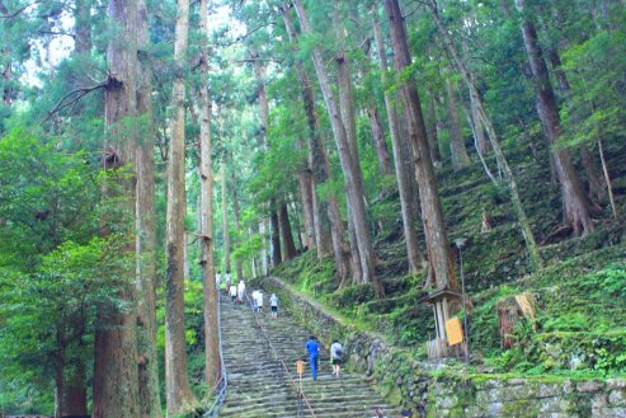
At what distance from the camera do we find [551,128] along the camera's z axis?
16.7m

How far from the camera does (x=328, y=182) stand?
21.2 meters

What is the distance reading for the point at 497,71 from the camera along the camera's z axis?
64.4 ft

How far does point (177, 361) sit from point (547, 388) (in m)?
8.34

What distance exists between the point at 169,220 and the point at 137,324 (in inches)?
179

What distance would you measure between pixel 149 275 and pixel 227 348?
851 cm

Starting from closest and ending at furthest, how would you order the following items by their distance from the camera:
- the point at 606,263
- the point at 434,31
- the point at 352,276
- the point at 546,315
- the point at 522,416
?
the point at 522,416
the point at 546,315
the point at 606,263
the point at 434,31
the point at 352,276

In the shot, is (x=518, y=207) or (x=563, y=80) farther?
(x=563, y=80)

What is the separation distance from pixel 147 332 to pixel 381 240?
49.5ft

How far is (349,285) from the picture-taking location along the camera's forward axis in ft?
65.3

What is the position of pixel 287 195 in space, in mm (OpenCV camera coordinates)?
(-1248, -686, 30976)

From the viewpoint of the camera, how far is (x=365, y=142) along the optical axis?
3081 centimetres

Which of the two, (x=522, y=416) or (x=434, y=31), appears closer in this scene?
(x=522, y=416)

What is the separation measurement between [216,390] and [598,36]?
12757mm

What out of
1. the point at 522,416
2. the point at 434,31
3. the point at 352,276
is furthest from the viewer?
the point at 352,276

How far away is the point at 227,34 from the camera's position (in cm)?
2497

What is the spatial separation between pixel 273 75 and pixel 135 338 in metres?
25.3

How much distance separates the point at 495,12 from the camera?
20311mm

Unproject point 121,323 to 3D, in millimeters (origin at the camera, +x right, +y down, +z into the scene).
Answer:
(-2960, 1772, 9709)

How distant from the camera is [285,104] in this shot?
25166mm

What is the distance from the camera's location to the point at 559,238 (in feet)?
54.8

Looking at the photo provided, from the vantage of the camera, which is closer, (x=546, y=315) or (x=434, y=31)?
(x=546, y=315)

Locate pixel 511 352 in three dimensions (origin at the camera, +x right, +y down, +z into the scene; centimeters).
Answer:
(338, 245, 1034)
